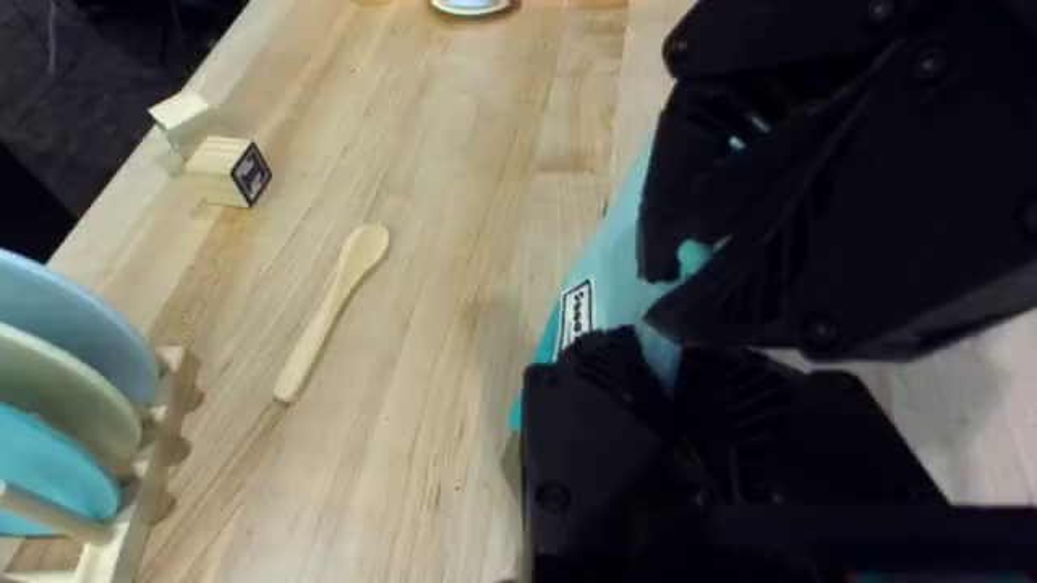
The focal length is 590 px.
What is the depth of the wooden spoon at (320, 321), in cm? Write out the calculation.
Actual size ≈ 11.2 cm
Edge pixels: (273, 397), (381, 223)
Size in the image = √((381 - 273)² + (397 - 223)²) = 205 px
Depth = focal length × actual size / size in the image = 590 × 11.2 / 205 = 32.2 cm
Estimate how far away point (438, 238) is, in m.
0.333
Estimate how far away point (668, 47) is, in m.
0.171
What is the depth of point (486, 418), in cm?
26.9
